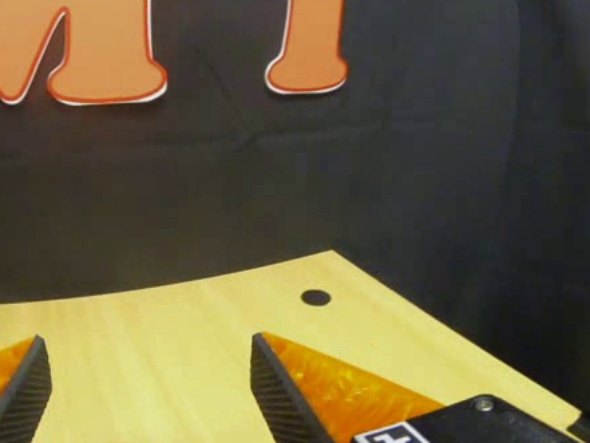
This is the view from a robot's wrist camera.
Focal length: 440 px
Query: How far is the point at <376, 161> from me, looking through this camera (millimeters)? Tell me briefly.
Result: The depth of the point at <376, 161> is 825 mm.
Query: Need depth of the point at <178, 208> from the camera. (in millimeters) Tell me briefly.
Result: Relative to the camera, the point at <178, 208> sits at a depth of 632 mm.
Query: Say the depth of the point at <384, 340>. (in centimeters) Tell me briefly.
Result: The point at <384, 340> lies at roughly 65.1 cm from the camera.
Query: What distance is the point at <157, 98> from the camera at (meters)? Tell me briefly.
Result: In this image, the depth of the point at <157, 98> is roughly 0.504 m.
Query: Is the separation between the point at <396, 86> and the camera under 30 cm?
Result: no
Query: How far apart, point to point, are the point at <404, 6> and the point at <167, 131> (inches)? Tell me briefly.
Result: Between the point at <404, 6> and the point at <167, 131>, the distance is 19.6 in.
